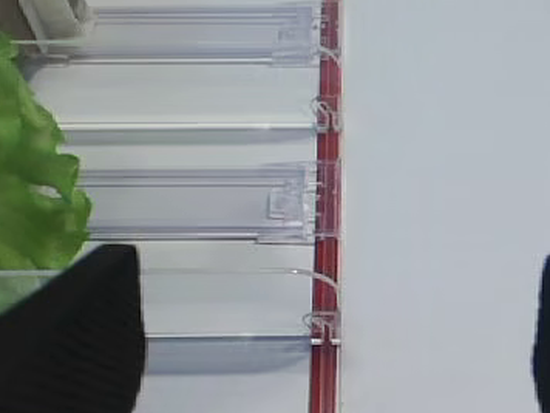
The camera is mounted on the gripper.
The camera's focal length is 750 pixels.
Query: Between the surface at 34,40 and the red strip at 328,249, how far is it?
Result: 17.9 cm
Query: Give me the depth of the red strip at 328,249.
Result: 32.6 cm
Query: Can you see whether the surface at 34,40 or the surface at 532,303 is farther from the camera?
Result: The surface at 34,40
